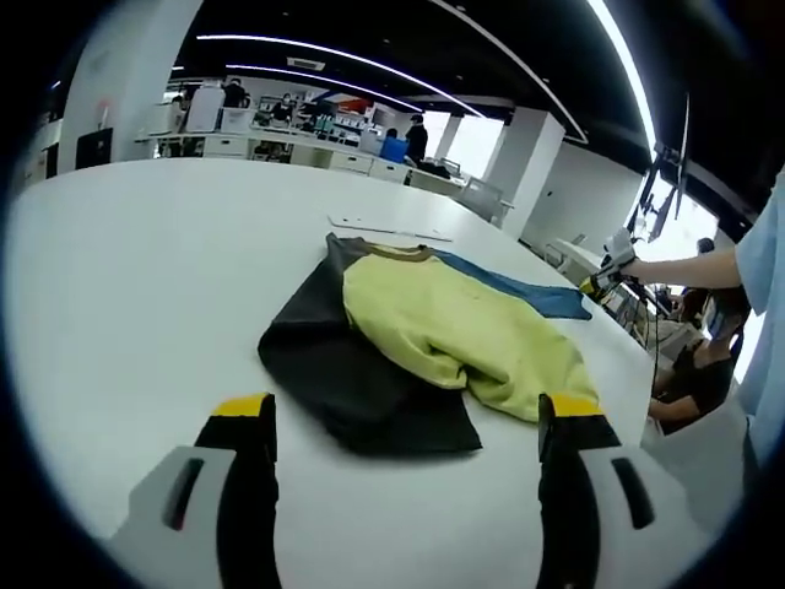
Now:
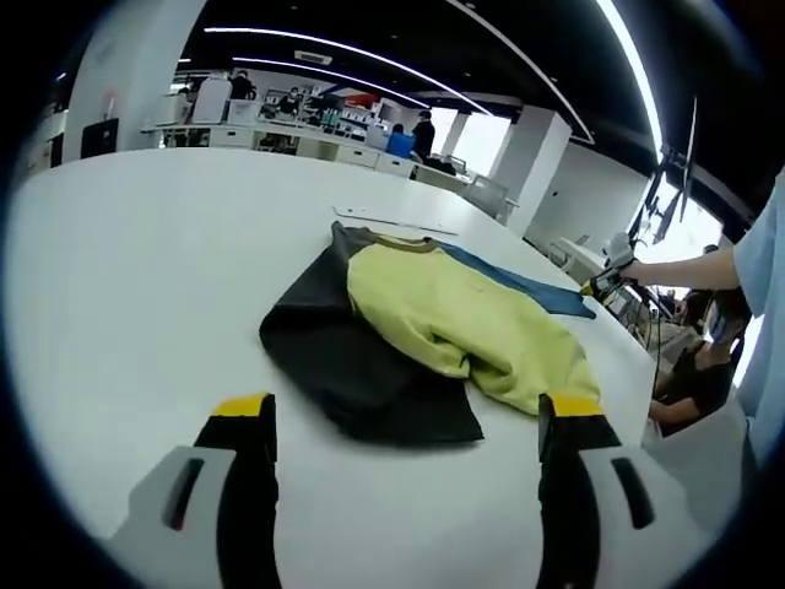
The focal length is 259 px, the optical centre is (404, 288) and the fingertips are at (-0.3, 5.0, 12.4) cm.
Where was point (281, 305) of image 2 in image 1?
[278, 322]
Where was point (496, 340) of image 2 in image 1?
[492, 351]
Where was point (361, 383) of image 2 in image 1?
[359, 398]
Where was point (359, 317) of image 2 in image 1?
[356, 330]
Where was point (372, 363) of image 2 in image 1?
[369, 379]
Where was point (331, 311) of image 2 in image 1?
[328, 325]
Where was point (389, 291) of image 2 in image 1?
[385, 302]
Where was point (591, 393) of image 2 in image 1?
[589, 396]
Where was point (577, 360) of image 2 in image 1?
[574, 364]
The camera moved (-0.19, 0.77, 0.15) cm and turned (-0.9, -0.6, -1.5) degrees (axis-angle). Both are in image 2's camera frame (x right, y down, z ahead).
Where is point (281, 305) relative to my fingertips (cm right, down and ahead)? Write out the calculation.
In image 1: (278, 322)
Lens distortion: small
With the camera's turn undone = (278, 322) rotated by (0.9, 0.6, 1.5) degrees = (281, 314)
Shift in y = 314 - 305 = 9 px, too small to triangulate
Depth: about 19.4 cm
Right of the camera: about -10.0 cm
Down from the camera: about 1.4 cm
From the fingertips = (right, down, depth) - fingertips = (-10.0, 1.4, 19.4) - (-0.3, 5.0, 12.4) = (-9.7, -3.6, 7.0) cm
Between the fingers? no
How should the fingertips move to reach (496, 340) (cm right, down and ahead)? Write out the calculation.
In image 1: (492, 351)
Lens distortion: small
With the camera's turn undone = (492, 351) rotated by (0.9, 0.6, 1.5) degrees = (493, 349)
Shift in y = 349 - 340 = 9 px, too small to triangulate
Depth: about 24.1 cm
Right of the camera: about 9.1 cm
Down from the camera: about 5.1 cm
From the fingertips = (right, down, depth) - fingertips = (9.1, 5.1, 24.1) - (-0.3, 5.0, 12.4) = (9.4, 0.1, 11.7) cm
Between the fingers? no
